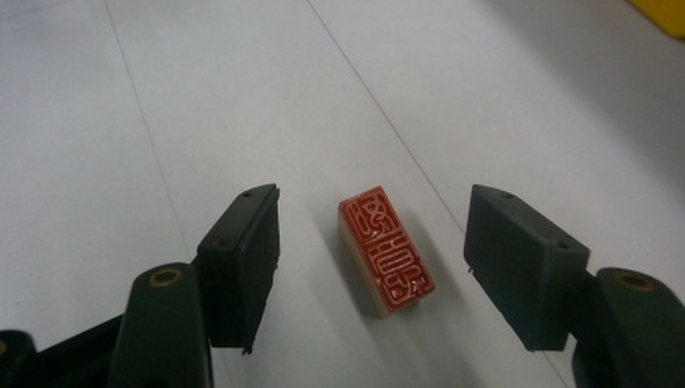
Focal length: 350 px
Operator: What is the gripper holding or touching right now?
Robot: The gripper isn't holding anything; its jaws are open.
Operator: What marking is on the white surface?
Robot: Thin, dark straight lines
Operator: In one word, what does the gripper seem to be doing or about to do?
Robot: Grasping
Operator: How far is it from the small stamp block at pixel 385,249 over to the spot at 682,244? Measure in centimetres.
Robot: About 11.5 cm
